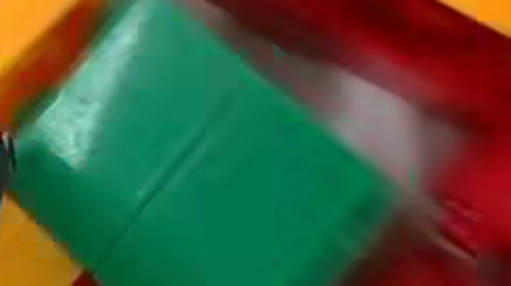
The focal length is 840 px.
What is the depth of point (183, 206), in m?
0.098
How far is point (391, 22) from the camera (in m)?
0.105
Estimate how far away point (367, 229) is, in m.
0.103
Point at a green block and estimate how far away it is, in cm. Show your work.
Pixel: (111, 132)
Endpoints: (36, 220), (196, 20)
Size in pixels = √((196 − 36)² + (220 − 20)²) = 256 px
True size ≈ 3.1 cm
Distance from the camera = focal length × true size / size in pixels = 840 × 3.1 / 256 = 10.2 cm
